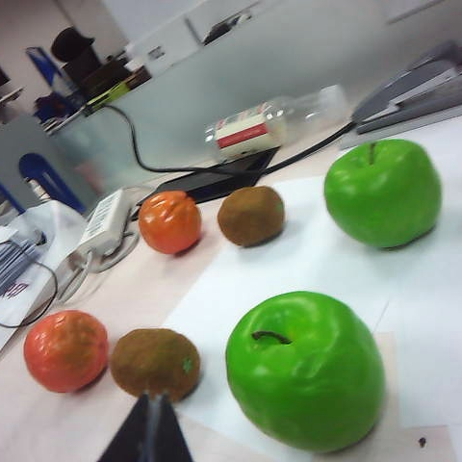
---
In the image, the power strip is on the left.
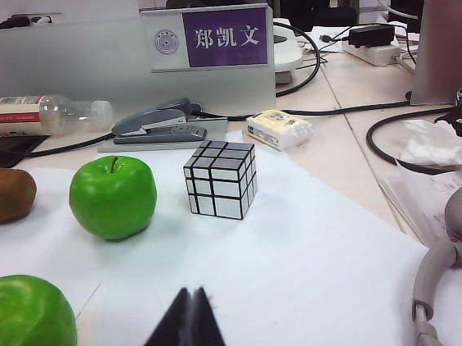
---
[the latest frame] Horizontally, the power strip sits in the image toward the right.
